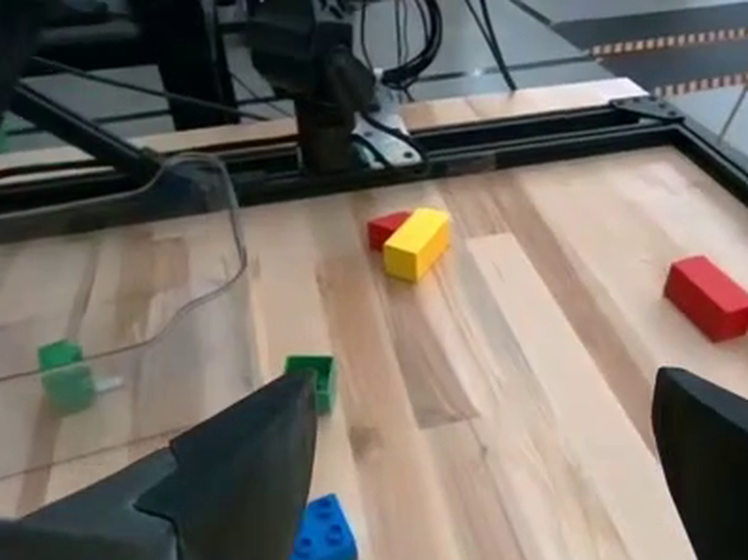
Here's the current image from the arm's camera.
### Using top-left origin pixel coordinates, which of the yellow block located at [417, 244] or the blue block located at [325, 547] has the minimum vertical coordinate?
the yellow block

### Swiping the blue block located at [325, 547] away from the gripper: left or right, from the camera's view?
left

